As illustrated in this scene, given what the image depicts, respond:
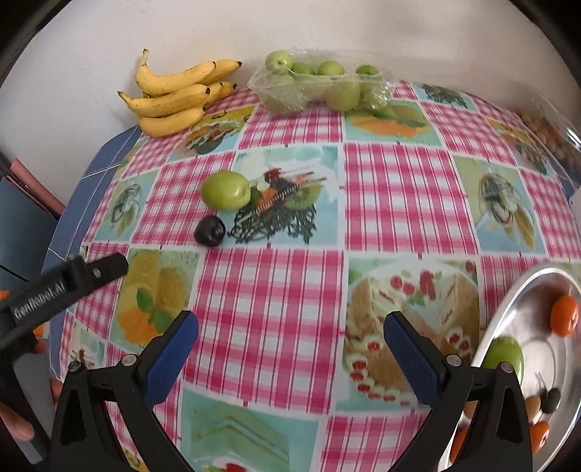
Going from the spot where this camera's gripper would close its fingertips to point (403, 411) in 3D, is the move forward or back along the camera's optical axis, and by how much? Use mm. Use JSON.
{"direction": "back", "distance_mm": 19}

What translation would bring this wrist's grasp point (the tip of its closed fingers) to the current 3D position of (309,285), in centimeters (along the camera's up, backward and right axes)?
(1.0, -3.5, 1.4)

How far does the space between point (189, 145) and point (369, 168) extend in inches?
9.83

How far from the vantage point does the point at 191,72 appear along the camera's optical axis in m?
0.248

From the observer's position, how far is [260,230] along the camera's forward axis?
192 mm

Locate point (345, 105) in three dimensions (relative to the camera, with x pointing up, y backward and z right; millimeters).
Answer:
(174, -223, 68)

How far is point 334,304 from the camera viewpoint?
0.507 feet

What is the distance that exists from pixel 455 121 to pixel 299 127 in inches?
8.81

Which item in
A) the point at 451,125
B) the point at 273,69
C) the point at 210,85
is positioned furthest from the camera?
the point at 210,85

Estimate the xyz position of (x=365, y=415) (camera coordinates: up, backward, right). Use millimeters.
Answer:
(-115, -116, 53)

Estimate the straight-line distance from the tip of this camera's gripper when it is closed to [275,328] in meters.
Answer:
0.037

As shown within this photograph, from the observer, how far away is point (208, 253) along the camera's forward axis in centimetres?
19.5

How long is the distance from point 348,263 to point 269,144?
162mm

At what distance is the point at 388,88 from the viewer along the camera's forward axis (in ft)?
0.611

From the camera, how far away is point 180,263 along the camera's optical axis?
7.76 inches

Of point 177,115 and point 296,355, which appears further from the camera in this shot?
point 177,115

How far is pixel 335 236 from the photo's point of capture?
176mm

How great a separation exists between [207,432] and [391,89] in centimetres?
38.8

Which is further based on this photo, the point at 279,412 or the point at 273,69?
the point at 273,69

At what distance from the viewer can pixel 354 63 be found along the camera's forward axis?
248 millimetres

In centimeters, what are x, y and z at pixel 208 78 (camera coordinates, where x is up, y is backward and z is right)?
(29.0, -27.5, -13.7)

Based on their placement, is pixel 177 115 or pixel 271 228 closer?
pixel 271 228

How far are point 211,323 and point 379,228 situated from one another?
0.157 metres

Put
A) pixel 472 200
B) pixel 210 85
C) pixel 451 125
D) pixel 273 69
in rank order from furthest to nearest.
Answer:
pixel 210 85, pixel 273 69, pixel 451 125, pixel 472 200

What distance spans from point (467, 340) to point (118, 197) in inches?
18.44

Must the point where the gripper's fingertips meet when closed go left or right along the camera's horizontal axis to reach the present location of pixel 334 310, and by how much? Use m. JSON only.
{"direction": "right", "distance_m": 0.031}

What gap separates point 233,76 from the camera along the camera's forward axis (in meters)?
0.307
